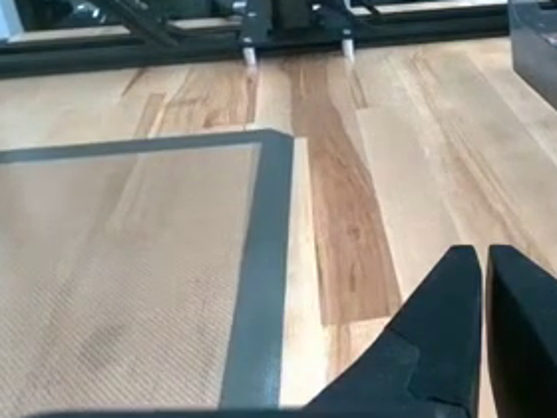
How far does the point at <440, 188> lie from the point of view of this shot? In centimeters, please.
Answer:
Around 44 cm.
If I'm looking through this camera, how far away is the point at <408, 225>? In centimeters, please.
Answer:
40 cm, roughly.
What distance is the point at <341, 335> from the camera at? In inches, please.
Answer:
Estimated at 13 in.
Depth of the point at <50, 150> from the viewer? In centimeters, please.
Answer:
About 57 cm from the camera.
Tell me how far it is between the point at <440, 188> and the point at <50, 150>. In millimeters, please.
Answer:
approx 325 mm
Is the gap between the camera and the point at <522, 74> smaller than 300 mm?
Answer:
no
